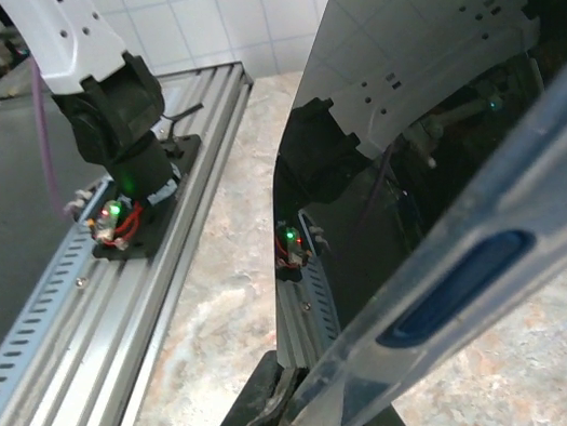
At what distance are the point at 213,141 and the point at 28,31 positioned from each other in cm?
24.0

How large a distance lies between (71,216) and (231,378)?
30.9 centimetres

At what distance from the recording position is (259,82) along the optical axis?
2.099 ft

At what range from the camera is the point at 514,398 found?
0.249 meters

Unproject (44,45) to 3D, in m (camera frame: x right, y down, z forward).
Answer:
(-0.193, -0.135, 0.350)

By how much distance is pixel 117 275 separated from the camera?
16.33 inches

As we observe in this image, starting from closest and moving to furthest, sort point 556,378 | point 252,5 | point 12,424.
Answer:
1. point 556,378
2. point 12,424
3. point 252,5

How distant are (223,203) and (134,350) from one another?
6.78 inches

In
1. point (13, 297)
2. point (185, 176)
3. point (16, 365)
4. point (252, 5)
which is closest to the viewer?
point (16, 365)

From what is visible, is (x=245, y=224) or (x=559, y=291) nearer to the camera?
(x=559, y=291)

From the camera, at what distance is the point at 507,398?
0.820ft

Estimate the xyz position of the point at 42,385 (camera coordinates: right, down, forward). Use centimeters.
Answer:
(-19.2, 13.7, 34.0)

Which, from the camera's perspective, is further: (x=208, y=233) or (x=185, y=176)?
(x=185, y=176)

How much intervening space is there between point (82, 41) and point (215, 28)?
0.349 meters

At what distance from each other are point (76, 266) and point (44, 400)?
5.56 inches

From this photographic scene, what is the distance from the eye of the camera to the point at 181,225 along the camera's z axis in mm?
440

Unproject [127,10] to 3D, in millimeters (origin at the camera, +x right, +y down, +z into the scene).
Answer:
(-240, -314, 666)

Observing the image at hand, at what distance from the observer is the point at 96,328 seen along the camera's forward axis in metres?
0.372

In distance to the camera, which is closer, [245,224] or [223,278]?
[223,278]

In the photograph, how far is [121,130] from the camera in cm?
39.2

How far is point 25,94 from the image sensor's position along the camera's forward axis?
0.835 m

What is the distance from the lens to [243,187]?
0.463 metres

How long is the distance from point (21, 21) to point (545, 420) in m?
0.462
